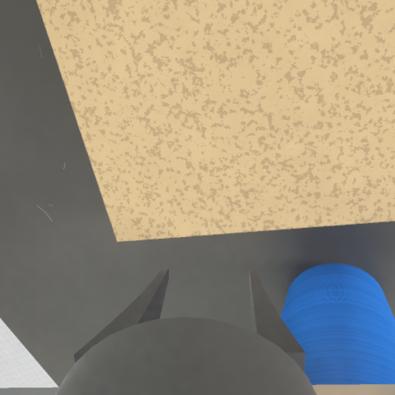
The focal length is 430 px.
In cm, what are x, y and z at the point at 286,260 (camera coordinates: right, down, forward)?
(4.5, 3.2, 21.7)

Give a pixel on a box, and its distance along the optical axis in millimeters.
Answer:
(257, 110), 159 millimeters

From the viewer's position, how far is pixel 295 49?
14.7cm

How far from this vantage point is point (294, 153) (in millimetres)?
163

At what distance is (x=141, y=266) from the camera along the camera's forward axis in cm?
24.2

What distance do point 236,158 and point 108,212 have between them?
0.064m

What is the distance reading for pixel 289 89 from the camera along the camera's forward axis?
0.153m

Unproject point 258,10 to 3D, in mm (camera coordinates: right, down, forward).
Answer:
(21, -63, 144)

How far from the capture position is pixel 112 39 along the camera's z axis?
6.36 inches

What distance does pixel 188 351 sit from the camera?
0.243 ft

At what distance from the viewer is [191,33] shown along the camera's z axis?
0.153 m

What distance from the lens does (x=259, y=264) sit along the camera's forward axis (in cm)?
22.2

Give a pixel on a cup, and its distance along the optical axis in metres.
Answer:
(346,328), 0.161 metres
